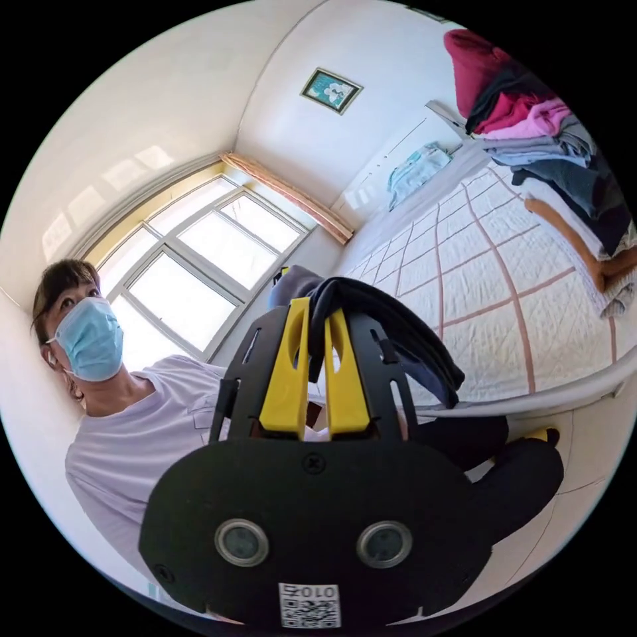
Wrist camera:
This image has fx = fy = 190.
As far as I can tell, point x=424, y=397 is 35 cm from the camera.
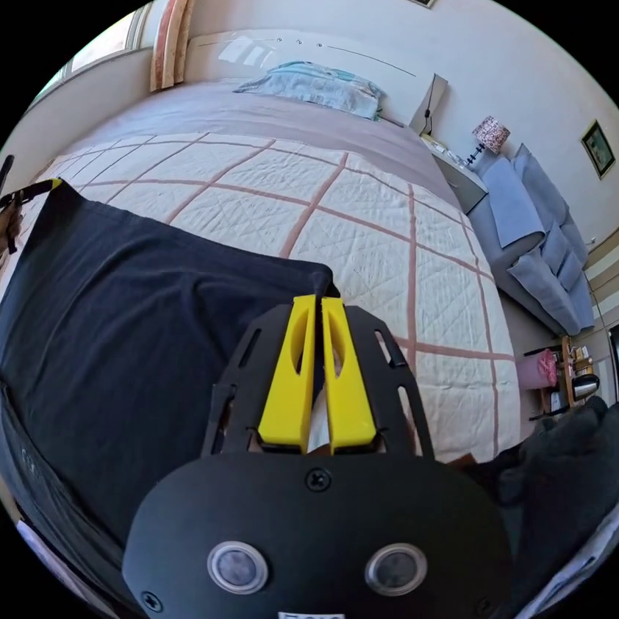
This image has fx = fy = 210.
As far as I can tell, point x=323, y=417 is 17 cm from the camera.
